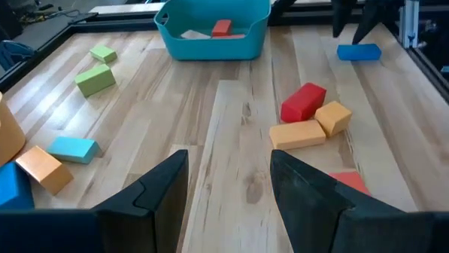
<question>In image coordinates, is the red block at (301, 105) located right or left of the tan block at (45, 169)? Return JSON.</question>
<answer>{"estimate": "right"}</answer>
<question>which way does the red block at (301, 105) move in the image to get to the blue block at (10, 196), up or down? Return JSON.</question>
<answer>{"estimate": "down"}</answer>
<question>Does the blue block at (10, 196) appear to the left or to the right of the red block at (301, 105) in the frame? Return JSON.</question>
<answer>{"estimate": "left"}</answer>
<question>Tell me if the red block at (301, 105) is up or down from the tan block at (45, 169) in this photo. Return JSON.</question>
<answer>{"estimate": "up"}</answer>
